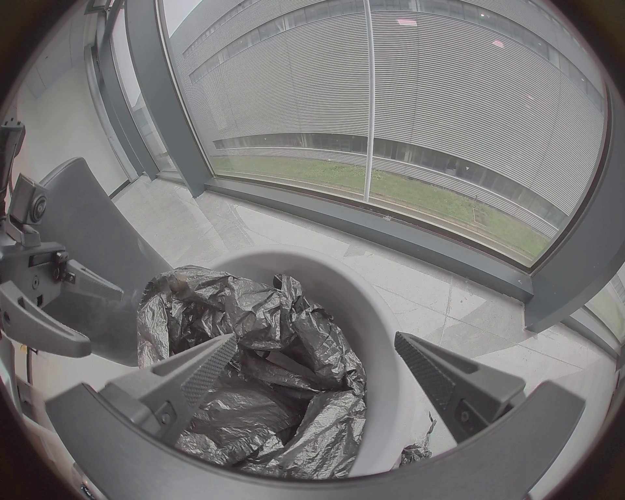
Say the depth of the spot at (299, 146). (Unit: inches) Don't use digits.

Nineteen inches.

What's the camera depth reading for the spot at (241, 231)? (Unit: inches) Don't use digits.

Twenty-two inches.

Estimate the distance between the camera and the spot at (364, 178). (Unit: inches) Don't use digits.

Seventeen inches.

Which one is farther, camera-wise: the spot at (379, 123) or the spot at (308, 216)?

The spot at (308, 216).

